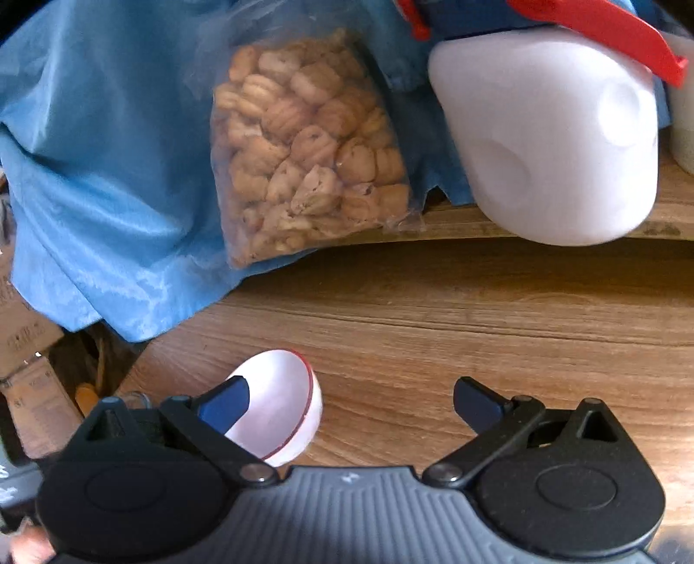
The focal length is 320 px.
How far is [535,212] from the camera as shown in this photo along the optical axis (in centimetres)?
11.9

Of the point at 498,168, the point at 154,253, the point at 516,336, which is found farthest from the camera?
the point at 154,253

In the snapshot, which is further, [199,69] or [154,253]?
[154,253]

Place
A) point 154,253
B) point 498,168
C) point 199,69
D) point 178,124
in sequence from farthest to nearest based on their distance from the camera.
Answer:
1. point 154,253
2. point 178,124
3. point 199,69
4. point 498,168

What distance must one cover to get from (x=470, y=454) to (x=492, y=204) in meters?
0.119

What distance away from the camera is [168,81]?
22.4 centimetres

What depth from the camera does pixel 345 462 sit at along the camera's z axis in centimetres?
17.8

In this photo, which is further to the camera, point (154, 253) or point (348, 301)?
point (154, 253)

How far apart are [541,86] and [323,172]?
0.123 meters

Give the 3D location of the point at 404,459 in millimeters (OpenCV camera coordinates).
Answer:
(30, 89, 164)

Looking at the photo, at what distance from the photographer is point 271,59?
15.1 cm

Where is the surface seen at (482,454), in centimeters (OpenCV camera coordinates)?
(2.9, 3.4, 6.1)

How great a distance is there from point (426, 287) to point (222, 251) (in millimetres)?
229

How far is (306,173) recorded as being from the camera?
0.174 m

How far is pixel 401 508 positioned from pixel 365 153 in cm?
17.3

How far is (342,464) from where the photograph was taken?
0.584 ft

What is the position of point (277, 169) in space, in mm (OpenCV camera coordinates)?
(-45, -79, 179)

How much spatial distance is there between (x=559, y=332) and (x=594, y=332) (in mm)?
24

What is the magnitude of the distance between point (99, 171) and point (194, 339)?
0.265 m

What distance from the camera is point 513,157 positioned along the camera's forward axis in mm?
107

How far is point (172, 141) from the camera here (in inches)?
11.02

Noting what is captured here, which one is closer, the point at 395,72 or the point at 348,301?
the point at 395,72

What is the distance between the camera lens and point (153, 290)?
1.403 ft
